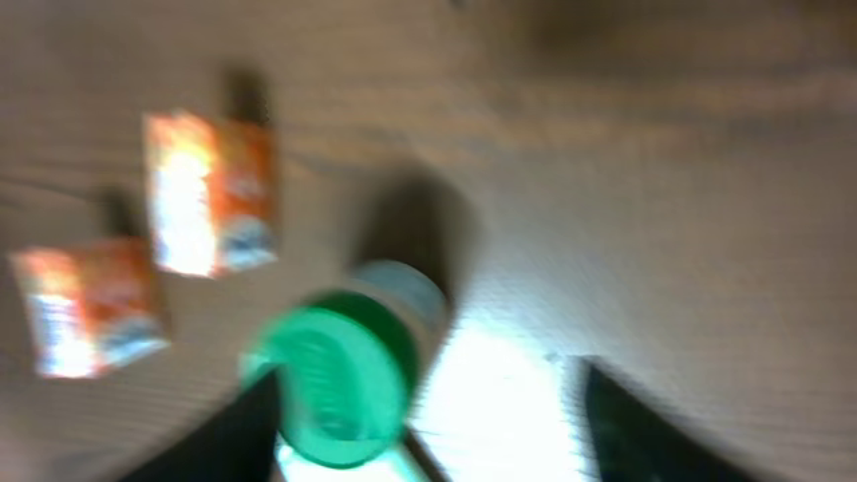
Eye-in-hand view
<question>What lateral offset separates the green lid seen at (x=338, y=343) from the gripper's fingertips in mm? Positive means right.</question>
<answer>-31</answer>
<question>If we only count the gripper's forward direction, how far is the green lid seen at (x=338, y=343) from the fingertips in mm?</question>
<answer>55</answer>
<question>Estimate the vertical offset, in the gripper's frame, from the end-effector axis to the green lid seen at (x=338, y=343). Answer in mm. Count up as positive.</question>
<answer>-28</answer>
